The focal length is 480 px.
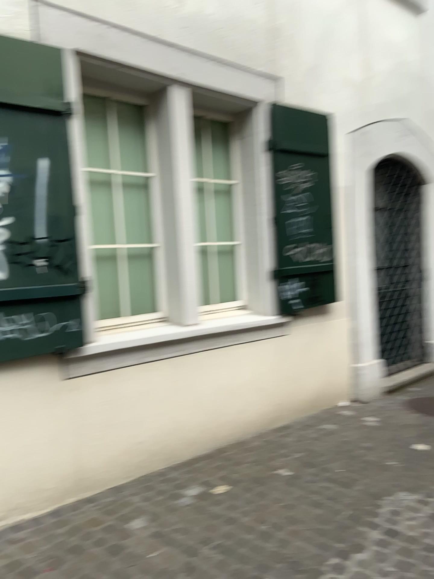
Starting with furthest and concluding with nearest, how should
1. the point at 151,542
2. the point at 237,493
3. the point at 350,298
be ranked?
the point at 350,298
the point at 237,493
the point at 151,542

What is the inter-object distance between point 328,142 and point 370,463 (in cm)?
270

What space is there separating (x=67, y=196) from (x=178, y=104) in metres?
1.14

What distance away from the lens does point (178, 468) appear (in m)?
3.14

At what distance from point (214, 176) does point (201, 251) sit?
62 centimetres

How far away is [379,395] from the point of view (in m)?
4.76

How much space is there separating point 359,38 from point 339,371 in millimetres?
3116

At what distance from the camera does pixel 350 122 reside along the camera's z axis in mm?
4492

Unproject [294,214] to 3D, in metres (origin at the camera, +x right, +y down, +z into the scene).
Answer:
(0.63, -0.56, 3.94)

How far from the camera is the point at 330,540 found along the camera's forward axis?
7.62ft

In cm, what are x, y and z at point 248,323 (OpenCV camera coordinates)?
(25, 31, 374)

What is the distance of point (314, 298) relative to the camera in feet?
13.5

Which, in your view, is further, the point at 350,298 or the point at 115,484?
the point at 350,298

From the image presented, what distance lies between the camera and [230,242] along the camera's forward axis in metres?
4.04

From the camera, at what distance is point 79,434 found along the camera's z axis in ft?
9.14

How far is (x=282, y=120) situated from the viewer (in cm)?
388

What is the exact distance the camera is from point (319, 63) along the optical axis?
4184 millimetres

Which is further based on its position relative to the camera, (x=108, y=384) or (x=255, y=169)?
(x=255, y=169)

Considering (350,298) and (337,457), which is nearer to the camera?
(337,457)

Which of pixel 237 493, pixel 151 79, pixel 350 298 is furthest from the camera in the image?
pixel 350 298

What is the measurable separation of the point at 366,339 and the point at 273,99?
243cm

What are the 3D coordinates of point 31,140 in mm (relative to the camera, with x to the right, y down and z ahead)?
(-968, -750, 2537)

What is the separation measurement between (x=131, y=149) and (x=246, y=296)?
1489 mm
